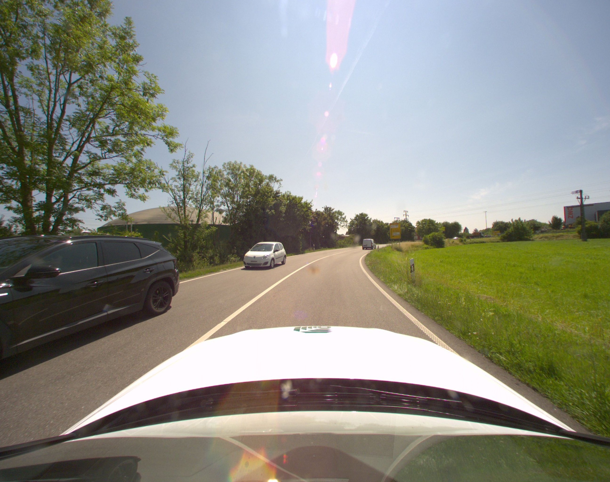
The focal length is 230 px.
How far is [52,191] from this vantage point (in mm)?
7601

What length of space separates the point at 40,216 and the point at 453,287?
14.0 metres

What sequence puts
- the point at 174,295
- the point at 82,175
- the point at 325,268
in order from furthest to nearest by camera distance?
1. the point at 325,268
2. the point at 82,175
3. the point at 174,295

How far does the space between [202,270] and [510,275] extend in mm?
16888

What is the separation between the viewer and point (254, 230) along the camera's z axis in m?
20.9

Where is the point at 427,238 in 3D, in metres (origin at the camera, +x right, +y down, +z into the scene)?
(31.41, -0.22, 60.48)

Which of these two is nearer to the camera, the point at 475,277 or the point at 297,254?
the point at 475,277

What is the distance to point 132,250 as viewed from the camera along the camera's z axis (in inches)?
187

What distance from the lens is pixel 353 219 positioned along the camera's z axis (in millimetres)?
64366

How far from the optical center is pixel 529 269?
609 inches

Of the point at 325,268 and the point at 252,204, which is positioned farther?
the point at 252,204

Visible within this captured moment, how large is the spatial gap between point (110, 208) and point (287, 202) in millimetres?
16402

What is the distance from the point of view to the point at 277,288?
740 cm

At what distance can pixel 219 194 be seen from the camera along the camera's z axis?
18.7 metres

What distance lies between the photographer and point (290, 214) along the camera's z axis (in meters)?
26.9

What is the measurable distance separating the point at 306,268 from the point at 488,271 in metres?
12.4

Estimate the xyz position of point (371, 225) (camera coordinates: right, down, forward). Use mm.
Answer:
(16929, -3935, 62200)

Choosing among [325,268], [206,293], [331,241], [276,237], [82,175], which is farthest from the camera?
[331,241]

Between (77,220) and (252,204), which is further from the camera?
(252,204)

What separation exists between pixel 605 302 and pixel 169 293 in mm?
13652

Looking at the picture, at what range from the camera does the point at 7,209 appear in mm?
7397

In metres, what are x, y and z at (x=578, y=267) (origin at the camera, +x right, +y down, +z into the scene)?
(18.83, 1.92, 15.96)

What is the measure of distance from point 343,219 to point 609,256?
115 feet
